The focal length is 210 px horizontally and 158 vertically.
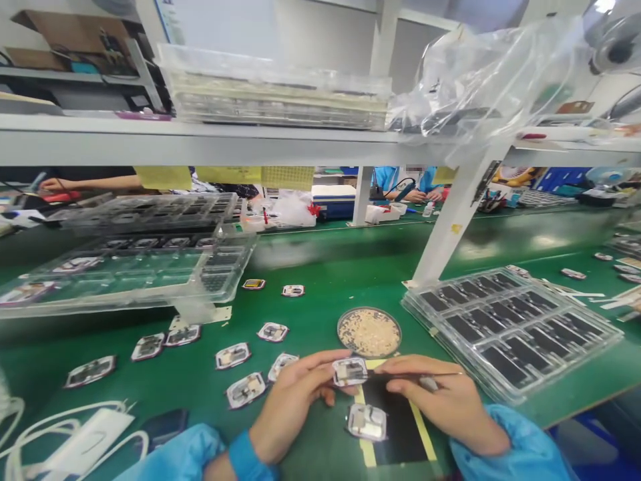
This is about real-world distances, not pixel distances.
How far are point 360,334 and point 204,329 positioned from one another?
0.287 metres

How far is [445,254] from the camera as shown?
16.28 inches

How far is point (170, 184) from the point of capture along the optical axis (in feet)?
2.074

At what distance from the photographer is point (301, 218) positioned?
2.737 ft

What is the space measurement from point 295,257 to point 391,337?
1.353 feet

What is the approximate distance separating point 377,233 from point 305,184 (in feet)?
1.283

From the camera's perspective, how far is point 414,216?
3.167ft

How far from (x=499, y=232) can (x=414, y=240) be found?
3.221 ft

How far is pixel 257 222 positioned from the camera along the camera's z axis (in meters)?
0.800

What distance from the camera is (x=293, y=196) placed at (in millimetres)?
843

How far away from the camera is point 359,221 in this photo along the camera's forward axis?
0.855 m

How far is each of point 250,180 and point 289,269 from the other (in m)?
0.380

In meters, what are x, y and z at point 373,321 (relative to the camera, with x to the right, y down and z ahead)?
(0.104, 0.209, 0.397)

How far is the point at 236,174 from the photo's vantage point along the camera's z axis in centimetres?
63.6

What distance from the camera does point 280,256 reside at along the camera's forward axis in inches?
27.20

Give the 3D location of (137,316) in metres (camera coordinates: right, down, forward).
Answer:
(-0.339, 0.188, 0.419)

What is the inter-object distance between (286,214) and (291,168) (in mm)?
249

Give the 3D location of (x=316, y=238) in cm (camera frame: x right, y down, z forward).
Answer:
(-1.2, -1.2, 82.6)
